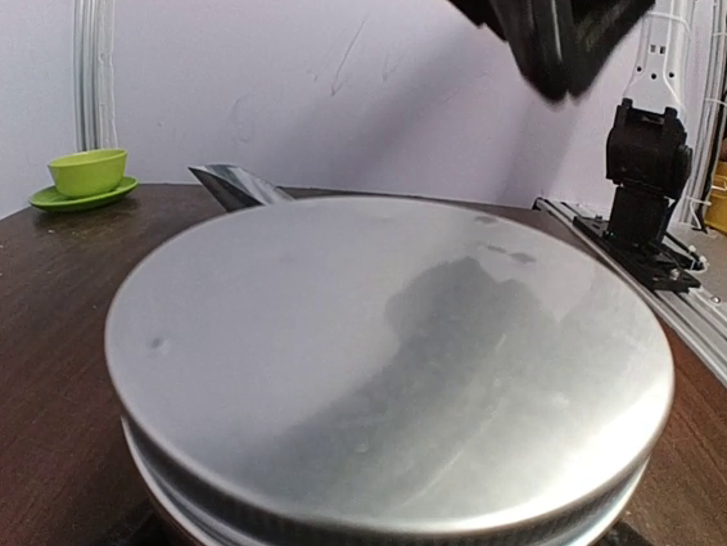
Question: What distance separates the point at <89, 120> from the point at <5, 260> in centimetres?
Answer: 40.2 cm

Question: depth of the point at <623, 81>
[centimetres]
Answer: 52.8 cm

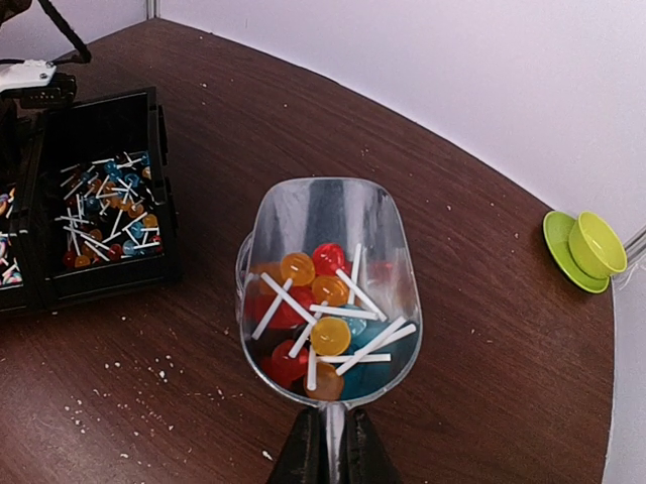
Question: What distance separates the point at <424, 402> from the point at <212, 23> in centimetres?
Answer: 79.2 cm

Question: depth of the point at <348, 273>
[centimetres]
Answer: 13.5 cm

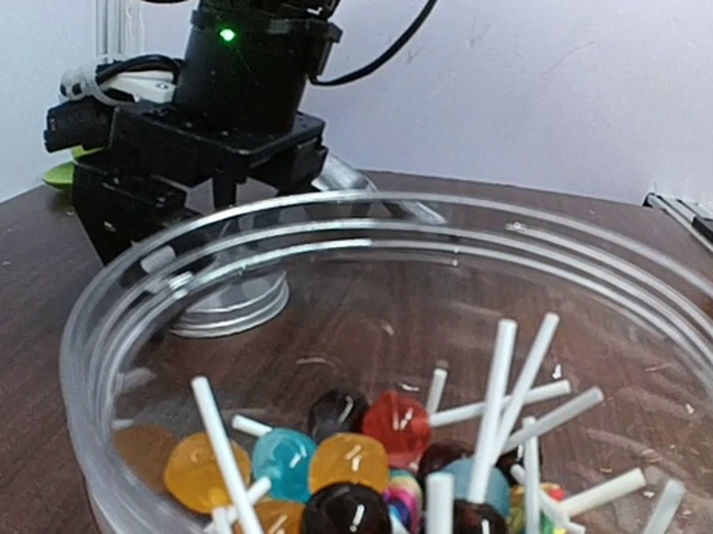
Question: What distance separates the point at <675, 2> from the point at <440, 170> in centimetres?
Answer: 36.7 cm

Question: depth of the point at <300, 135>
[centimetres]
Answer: 23.2 cm

